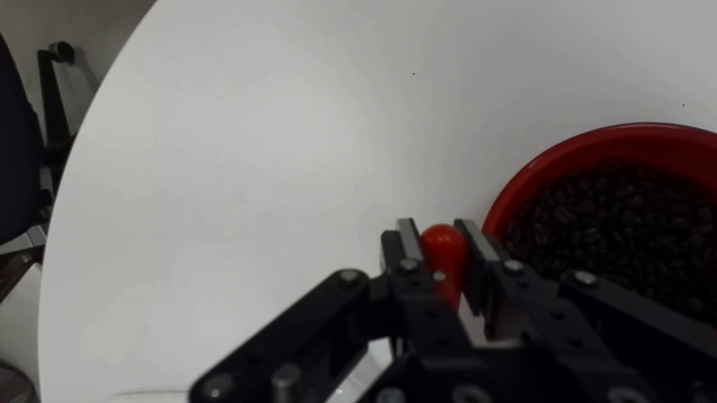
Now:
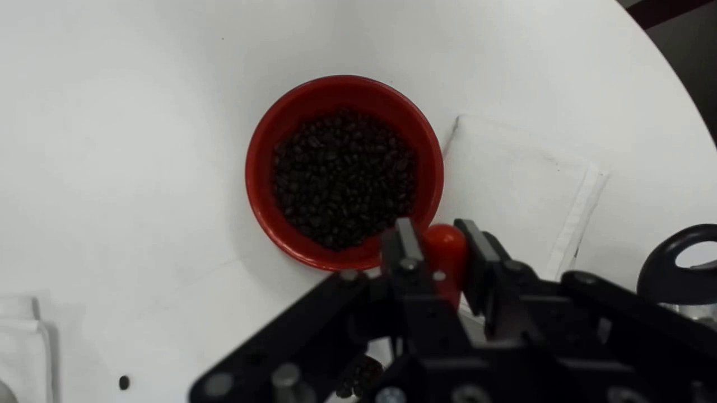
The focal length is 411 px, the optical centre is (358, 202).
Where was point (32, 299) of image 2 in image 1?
hidden
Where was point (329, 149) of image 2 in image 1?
[588, 225]
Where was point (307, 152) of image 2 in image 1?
[552, 229]
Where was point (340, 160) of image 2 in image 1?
[605, 239]
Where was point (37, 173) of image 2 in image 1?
[221, 250]
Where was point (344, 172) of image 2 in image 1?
[612, 256]
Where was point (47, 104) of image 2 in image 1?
[222, 173]
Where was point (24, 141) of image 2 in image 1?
[205, 215]
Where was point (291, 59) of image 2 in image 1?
[511, 88]
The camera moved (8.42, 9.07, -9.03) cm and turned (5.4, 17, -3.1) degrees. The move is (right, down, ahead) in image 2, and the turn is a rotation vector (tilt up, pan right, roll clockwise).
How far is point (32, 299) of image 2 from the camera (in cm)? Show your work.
Match in image 1: hidden, so can't triangulate
Depth by eye: about 38.7 cm
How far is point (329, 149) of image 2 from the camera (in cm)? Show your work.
Match in image 1: (588, 225)
Lens distortion: small
Without the rotation = (588, 225) rotated by (-5.4, -17, 3.1) degrees = (446, 268)
Shift in y = 268 - 149 = 119 px
Pixels from centre = 268 - 202 = 66 px
Depth = (focal length * move down - pixels from centre * move ahead) / shift = (411 * 9.07 - 66 * (-9.03)) / 119 = (3727.77 - (-595.98)) / 119 = 4323.75 / 119 = 36.3 cm
